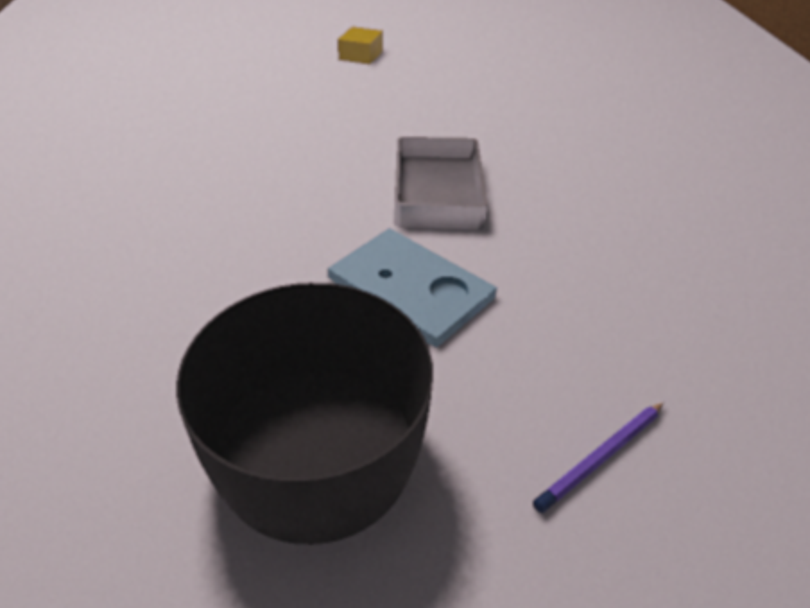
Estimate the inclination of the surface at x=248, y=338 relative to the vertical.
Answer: 4 degrees
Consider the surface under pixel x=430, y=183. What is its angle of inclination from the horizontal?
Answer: 0 degrees
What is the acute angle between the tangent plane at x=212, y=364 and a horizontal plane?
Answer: 86 degrees
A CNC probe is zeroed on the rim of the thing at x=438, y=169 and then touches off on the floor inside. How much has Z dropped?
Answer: 1.8 centimetres
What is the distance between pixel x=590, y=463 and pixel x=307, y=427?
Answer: 14.4 centimetres
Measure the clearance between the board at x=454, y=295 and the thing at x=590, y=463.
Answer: 10.4 centimetres
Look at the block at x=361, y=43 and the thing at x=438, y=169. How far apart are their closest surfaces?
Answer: 20.0 centimetres
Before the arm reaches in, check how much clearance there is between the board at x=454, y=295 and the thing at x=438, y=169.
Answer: 1.4 centimetres
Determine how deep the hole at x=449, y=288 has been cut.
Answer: 0.7 centimetres
